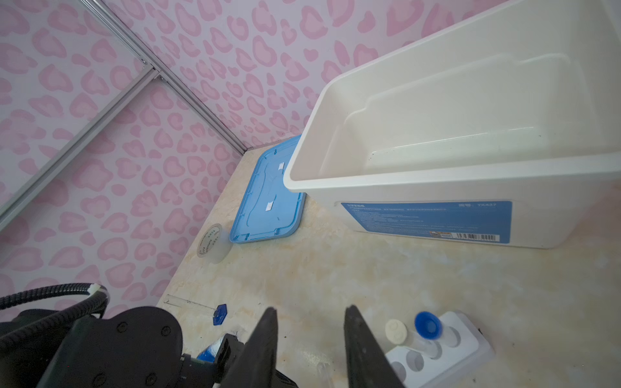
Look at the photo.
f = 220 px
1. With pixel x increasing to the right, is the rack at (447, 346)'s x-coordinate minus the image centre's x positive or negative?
positive
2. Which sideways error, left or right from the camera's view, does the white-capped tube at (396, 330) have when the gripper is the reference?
right
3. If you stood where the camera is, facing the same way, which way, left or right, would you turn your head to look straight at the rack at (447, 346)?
right
